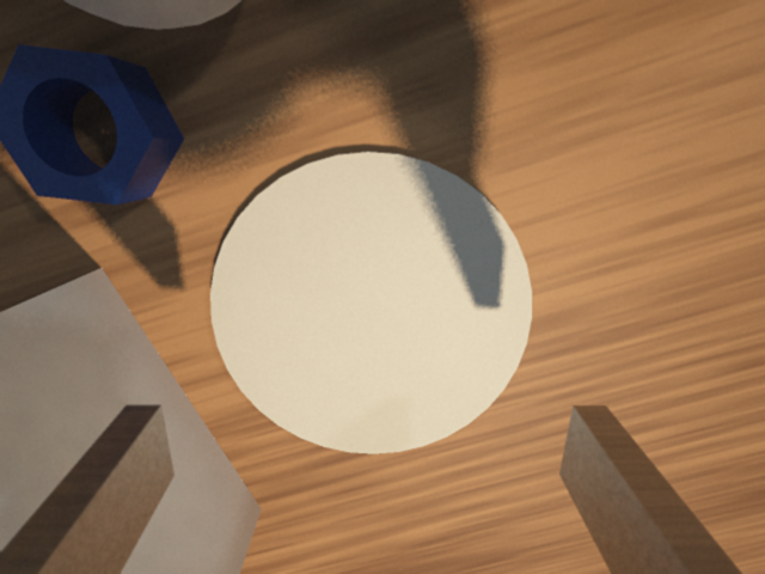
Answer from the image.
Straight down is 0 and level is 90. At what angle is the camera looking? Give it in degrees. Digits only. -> 18
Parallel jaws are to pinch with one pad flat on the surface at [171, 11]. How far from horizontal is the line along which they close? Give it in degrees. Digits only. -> 10
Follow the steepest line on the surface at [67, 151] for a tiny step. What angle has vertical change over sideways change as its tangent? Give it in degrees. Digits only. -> 90
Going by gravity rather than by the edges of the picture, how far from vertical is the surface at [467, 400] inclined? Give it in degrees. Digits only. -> 90
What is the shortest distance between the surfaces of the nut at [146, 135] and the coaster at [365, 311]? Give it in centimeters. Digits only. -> 2.2
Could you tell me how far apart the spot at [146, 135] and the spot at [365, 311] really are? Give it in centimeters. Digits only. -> 6.9
